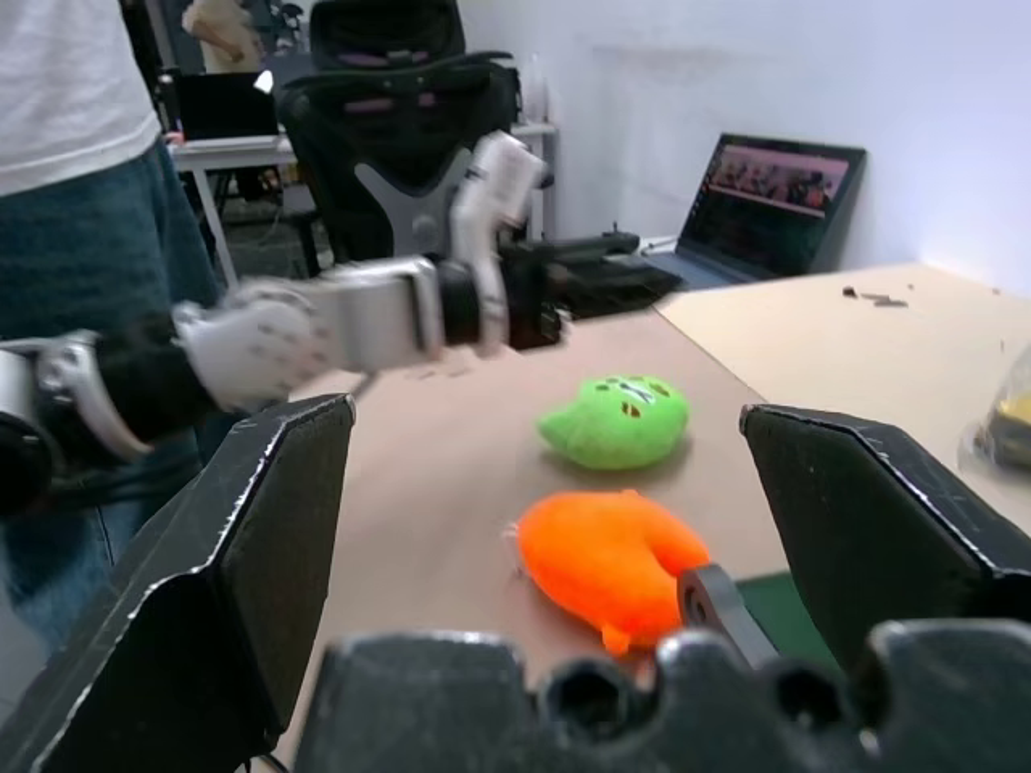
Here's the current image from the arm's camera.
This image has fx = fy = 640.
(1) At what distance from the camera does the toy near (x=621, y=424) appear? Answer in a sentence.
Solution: I'd estimate 413mm.
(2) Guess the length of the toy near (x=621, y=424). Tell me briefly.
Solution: Roughly 102mm at its longest.
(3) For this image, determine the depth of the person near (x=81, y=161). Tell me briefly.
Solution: Somewhere near 576mm.
